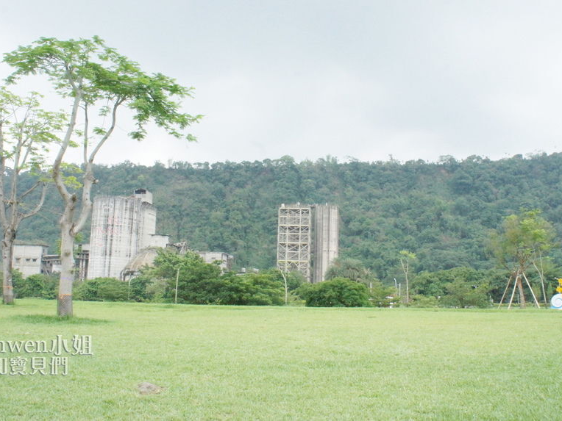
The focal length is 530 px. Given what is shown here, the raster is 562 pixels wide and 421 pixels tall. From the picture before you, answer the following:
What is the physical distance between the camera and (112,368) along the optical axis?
19.0ft

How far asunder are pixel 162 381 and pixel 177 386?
24 cm

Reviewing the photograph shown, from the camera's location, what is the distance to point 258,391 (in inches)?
191

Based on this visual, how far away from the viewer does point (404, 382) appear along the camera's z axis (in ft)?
17.0

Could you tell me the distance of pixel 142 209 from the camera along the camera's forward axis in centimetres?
5796

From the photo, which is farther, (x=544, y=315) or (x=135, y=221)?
(x=135, y=221)

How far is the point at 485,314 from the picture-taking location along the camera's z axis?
17.8m

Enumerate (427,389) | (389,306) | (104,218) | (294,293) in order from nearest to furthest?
(427,389)
(389,306)
(294,293)
(104,218)

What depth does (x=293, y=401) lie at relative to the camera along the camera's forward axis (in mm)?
4581

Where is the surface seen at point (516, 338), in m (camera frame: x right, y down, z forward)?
(3.96, 2.16, 8.83)

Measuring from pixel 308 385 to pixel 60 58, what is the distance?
33.6 ft

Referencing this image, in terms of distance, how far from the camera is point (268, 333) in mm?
9673

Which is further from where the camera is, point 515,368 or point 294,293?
point 294,293

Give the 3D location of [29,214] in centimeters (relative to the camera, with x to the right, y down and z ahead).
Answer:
(-830, 12, 1796)

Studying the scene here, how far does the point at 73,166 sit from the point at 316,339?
451 inches

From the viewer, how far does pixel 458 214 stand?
258 feet

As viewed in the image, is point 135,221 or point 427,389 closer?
point 427,389

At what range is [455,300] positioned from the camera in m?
28.7

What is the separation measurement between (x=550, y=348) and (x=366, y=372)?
3.39 m

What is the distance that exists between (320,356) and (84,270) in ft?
187

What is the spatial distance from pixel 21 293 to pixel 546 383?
132 feet

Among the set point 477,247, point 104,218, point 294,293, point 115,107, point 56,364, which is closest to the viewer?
point 56,364

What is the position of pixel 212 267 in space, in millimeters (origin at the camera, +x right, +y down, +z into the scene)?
(-3438, 2915, 27239)
